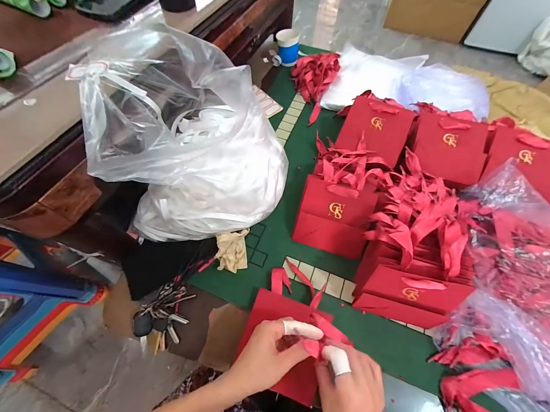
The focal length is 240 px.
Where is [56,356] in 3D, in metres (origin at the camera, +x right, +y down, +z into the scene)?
(-0.750, 0.516, 0.808)

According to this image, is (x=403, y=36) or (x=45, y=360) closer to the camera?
(x=45, y=360)

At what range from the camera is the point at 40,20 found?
39.8 centimetres

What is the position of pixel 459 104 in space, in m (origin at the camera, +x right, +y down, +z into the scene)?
(0.506, -0.279, 0.648)

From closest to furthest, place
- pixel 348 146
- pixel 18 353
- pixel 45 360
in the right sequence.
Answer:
pixel 348 146 < pixel 18 353 < pixel 45 360

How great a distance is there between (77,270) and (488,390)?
1.23 meters

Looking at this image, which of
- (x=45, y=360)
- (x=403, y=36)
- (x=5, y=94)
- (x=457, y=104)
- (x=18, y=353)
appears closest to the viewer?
(x=5, y=94)

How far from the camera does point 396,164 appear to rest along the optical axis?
52.4 cm

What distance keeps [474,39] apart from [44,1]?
2.38m

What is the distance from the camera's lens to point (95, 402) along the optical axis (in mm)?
761

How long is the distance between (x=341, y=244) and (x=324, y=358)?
0.21 meters

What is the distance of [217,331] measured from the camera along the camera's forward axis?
42.6cm

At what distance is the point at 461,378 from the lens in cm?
38.5

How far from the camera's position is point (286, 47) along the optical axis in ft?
2.39

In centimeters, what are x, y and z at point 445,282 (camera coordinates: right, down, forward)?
(24.7, 11.1, 34.1)

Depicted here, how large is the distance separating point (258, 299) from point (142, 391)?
0.70 m

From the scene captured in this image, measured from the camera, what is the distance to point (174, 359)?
2.712 feet

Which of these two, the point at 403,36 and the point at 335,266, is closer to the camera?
the point at 335,266

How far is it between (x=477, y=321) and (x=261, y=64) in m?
0.84

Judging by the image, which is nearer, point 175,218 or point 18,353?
point 175,218

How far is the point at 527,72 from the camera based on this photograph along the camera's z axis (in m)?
1.60

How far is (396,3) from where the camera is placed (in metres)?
1.69

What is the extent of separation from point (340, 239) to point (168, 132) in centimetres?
36.1
